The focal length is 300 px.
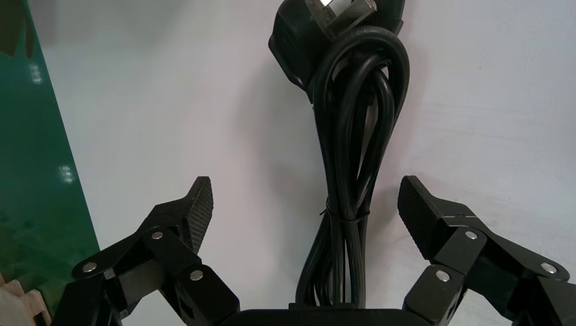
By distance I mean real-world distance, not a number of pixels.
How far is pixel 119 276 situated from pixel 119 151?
7.35 inches

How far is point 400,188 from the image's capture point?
0.154m

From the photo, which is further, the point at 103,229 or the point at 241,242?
the point at 103,229

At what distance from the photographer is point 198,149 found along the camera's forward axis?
214 millimetres

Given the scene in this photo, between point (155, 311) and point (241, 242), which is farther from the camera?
point (155, 311)

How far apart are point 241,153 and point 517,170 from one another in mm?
154

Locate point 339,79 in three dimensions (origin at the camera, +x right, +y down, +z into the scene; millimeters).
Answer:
(22, -39, 131)

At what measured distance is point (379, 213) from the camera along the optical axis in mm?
175

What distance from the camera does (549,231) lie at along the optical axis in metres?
0.143

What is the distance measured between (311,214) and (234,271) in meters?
0.092

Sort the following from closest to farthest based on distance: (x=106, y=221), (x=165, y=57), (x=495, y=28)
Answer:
(x=495, y=28), (x=165, y=57), (x=106, y=221)

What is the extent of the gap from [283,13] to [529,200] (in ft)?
0.479

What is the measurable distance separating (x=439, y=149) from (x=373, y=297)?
10.8 cm

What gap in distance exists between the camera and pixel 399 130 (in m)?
0.155

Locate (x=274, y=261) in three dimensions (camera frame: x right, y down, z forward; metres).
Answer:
(-0.010, 0.070, 0.220)

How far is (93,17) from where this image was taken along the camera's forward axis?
21.4cm

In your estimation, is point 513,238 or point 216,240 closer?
point 513,238

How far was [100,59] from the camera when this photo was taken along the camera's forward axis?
22.4 centimetres

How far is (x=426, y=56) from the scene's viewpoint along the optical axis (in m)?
0.140

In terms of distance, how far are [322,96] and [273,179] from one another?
0.082 m

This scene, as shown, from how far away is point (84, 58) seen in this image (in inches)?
9.07

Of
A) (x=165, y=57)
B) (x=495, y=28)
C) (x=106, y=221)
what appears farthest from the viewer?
(x=106, y=221)

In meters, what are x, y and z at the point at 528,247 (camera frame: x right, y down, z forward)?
(0.121, 0.041, 0.148)
